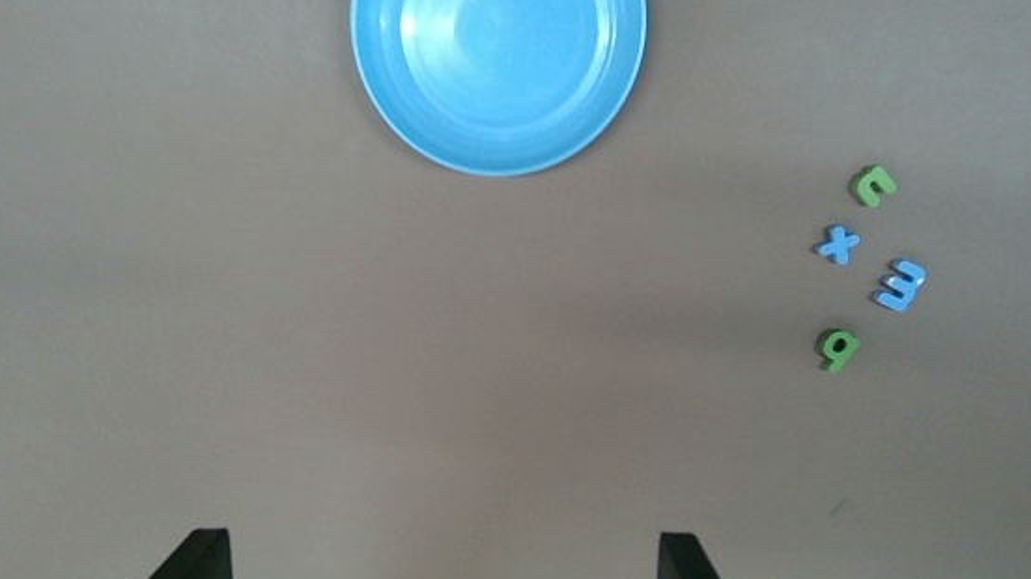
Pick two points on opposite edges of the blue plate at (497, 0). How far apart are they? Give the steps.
True size ≈ 19.8 cm
Edge pixels: (352, 18), (645, 18)
Size in the image = 645 - 352 = 293 px
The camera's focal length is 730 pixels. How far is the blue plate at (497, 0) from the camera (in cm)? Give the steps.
Distance from the camera = focal length · true size / size in the image = 730 · 19.8 / 293 = 49.3 cm
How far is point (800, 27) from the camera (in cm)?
50.4
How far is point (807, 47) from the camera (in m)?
0.508
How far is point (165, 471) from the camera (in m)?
0.622
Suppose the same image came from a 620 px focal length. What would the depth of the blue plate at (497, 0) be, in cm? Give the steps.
Distance from the camera = focal length · true size / size in the image = 620 · 19.8 / 293 = 41.9 cm
